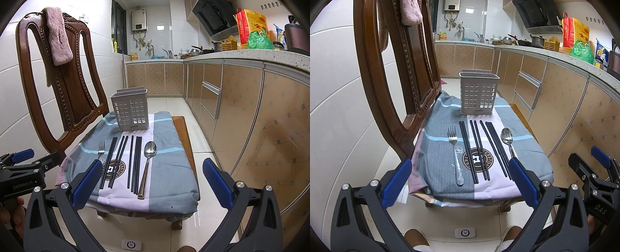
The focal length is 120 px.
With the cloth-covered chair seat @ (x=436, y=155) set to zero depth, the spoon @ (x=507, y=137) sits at 0.05 meters.
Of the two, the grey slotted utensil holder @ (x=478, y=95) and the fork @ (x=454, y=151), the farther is the grey slotted utensil holder.
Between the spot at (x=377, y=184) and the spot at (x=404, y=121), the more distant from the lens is the spot at (x=404, y=121).
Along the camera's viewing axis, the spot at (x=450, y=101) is 0.57 meters out.
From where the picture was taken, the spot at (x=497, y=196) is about 0.23 meters away.
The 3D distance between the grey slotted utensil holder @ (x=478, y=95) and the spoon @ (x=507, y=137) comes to 0.18 meters.
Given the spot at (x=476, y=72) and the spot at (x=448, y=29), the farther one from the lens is the spot at (x=448, y=29).
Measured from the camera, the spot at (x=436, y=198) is 0.24 meters away.
